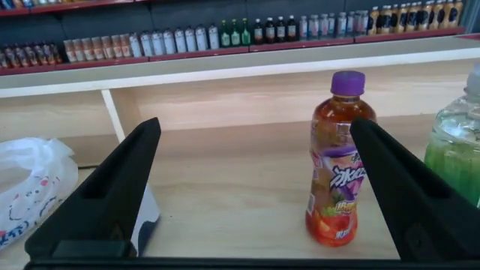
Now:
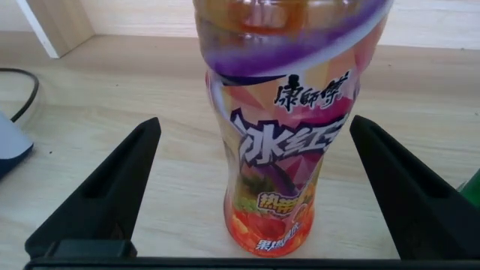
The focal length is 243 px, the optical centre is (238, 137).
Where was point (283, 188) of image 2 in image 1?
[348, 197]
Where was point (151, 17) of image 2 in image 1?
[193, 117]
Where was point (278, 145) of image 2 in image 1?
[349, 176]
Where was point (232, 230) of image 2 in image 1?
[316, 233]
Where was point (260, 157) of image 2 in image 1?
[341, 183]
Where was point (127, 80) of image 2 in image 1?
[195, 163]
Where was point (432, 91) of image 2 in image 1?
hidden
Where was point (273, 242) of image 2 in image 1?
[344, 231]
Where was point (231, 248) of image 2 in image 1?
[316, 247]
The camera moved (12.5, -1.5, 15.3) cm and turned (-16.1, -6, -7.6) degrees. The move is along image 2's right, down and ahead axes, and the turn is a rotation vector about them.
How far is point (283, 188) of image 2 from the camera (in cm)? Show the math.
Same point in image 1: (348, 197)
Lens distortion: small
With the camera's turn undone = (348, 197) rotated by (16.1, 6, 7.6) degrees = (371, 145)
Shift in x = 371 - 283 = 88 px
Pixels from centre = 371 - 238 = 133 px
Depth = (focal length * move right - pixels from centre * move ahead) / shift = (243 * 12.5 - 133 * 15.3) / 88 = (3037.5 - 2034.9) / 88 = 1002.6 / 88 = 11.4 cm
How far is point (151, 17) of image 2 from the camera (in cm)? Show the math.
Same point in image 1: (193, 117)
Lens distortion: small
With the camera's turn undone = (193, 117) rotated by (16.1, 6, 7.6) degrees = (225, 41)
Shift in x = 225 - 151 = 74 px
Pixels from centre = 225 - 238 = -13 px
Depth = (focal length * move right - pixels from centre * move ahead) / shift = (243 * 12.5 - (-13) * 15.3) / 74 = (3037.5 - (-198.9)) / 74 = 3236.4 / 74 = 43.7 cm
